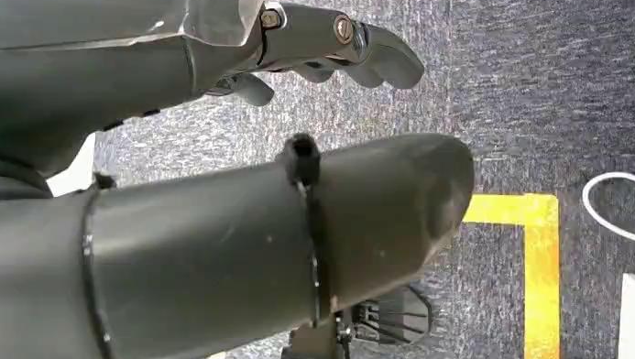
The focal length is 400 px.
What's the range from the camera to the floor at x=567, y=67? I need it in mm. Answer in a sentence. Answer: From where the picture was taken, the floor at x=567, y=67 is about 589 mm away.
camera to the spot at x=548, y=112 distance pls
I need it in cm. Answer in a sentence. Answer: Seen from the camera, the spot at x=548, y=112 lies at a depth of 59.7 cm.
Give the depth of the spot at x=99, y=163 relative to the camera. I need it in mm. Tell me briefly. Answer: The depth of the spot at x=99, y=163 is 1252 mm.
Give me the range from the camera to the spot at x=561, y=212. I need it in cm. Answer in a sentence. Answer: Relative to the camera, the spot at x=561, y=212 sits at a depth of 57.6 cm.
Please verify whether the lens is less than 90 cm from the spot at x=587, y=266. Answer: yes
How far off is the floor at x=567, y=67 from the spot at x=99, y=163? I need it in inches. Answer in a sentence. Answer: In the real scene, the spot at x=99, y=163 and the floor at x=567, y=67 are separated by 49.6 in, point to point.
